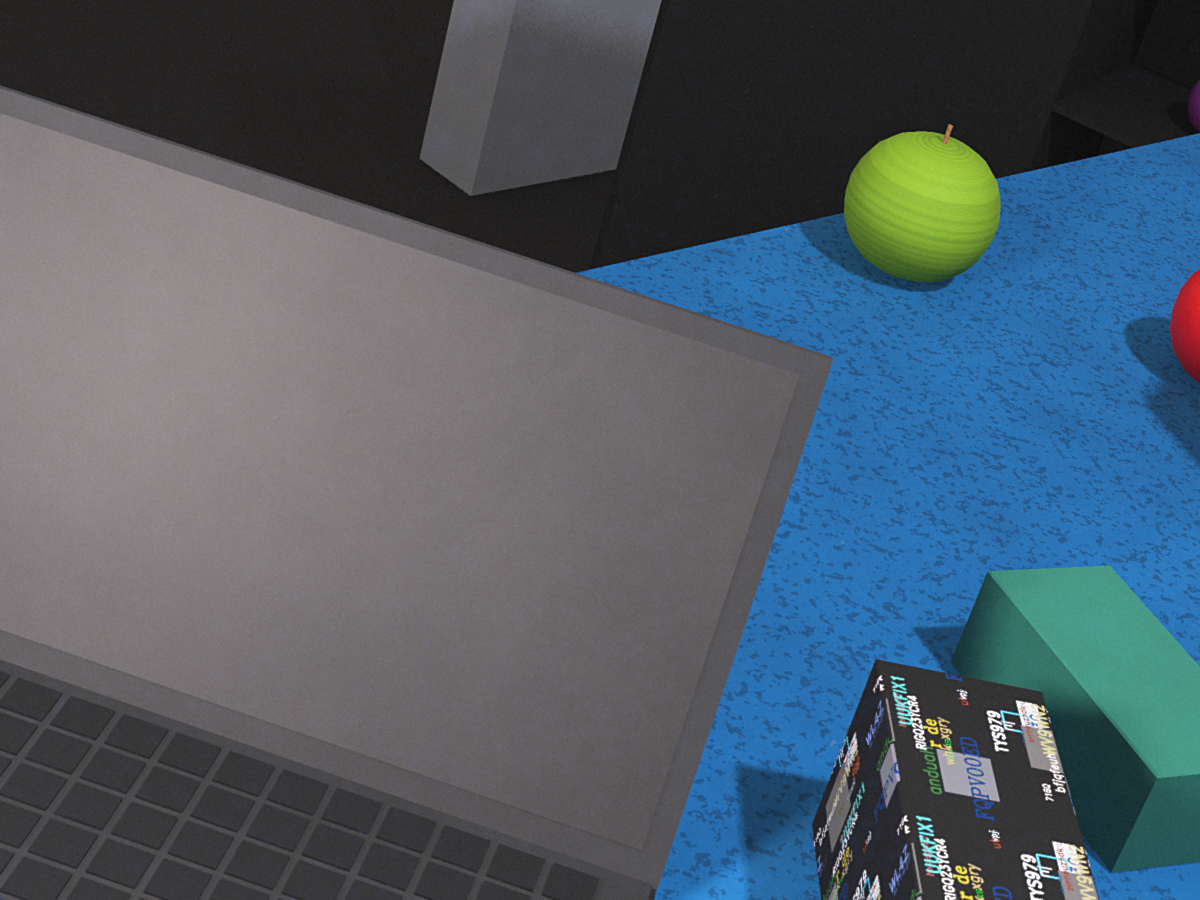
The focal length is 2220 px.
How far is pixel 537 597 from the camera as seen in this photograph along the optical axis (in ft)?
2.42

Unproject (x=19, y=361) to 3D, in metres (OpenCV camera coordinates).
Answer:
(-0.196, -0.030, 0.749)

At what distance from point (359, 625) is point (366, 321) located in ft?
0.33

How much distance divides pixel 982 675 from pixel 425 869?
275mm

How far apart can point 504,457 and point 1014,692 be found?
19.3 centimetres

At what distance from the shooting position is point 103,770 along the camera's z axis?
0.71 meters

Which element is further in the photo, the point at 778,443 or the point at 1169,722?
the point at 1169,722

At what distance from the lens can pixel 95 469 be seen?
74.7 cm

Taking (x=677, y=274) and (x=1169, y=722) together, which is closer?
(x=1169, y=722)

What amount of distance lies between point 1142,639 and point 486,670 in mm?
281

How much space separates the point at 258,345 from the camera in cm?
74.3

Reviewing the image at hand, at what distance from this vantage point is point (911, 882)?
0.67m

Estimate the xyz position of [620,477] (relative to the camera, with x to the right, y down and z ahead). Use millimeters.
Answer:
(7, 9, 734)

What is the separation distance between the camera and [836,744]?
84.2cm

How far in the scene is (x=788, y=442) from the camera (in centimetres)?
73.1

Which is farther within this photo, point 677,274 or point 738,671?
point 677,274

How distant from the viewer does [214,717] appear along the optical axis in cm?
74.5
